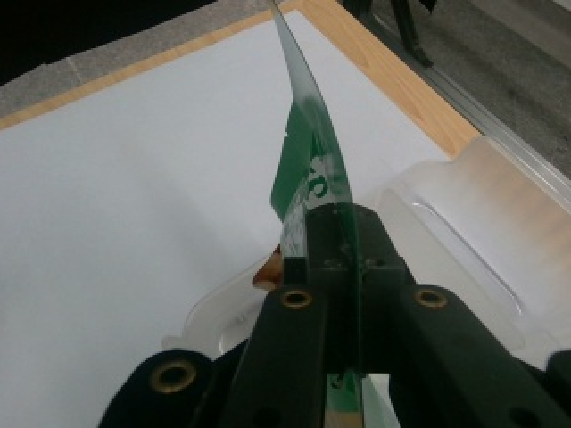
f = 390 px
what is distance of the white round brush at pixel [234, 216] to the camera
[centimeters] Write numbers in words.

Not found

